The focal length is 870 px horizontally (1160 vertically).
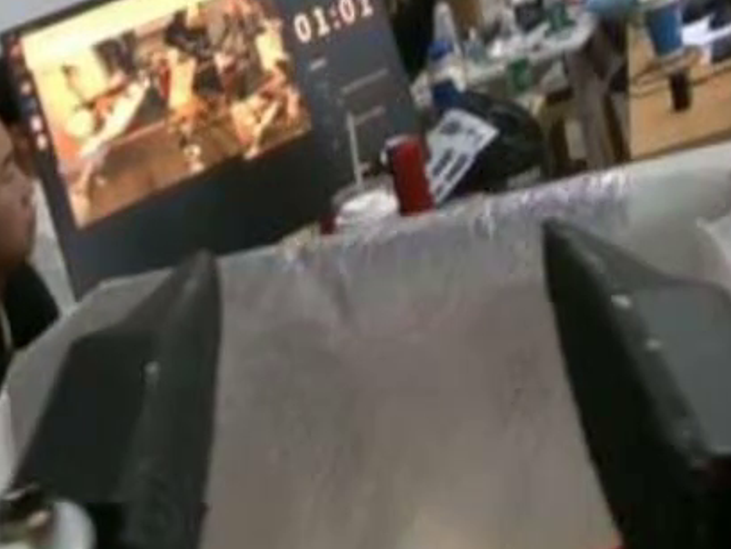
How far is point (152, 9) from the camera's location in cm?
130.8

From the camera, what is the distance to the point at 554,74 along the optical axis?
98.64 inches

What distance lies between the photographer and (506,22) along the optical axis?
2.823 m

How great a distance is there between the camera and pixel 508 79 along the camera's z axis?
7.854 ft

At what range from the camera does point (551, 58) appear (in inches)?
98.09

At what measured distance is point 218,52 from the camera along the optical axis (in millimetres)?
1341

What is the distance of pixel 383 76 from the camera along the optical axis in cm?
143.1

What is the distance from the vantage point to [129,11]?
129.3 centimetres

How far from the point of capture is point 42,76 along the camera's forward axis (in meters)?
1.240
